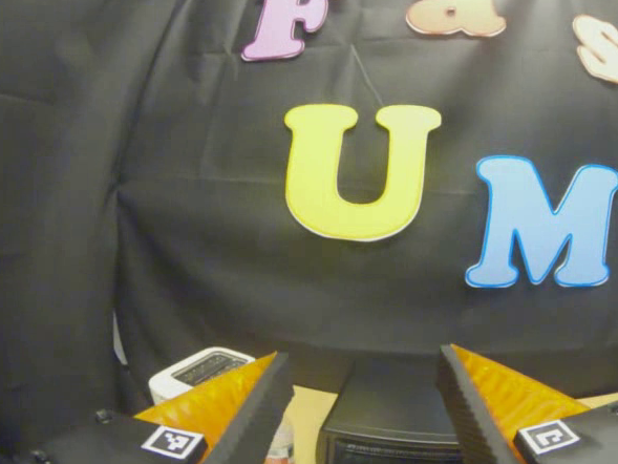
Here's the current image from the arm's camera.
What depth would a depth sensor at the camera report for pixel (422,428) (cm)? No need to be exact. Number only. 38
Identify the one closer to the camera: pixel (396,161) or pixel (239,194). pixel (396,161)
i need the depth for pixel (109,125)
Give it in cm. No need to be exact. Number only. 80
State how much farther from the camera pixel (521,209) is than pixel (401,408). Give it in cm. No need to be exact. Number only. 16
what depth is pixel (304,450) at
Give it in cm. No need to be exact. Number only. 55
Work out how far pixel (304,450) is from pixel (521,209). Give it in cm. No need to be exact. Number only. 73
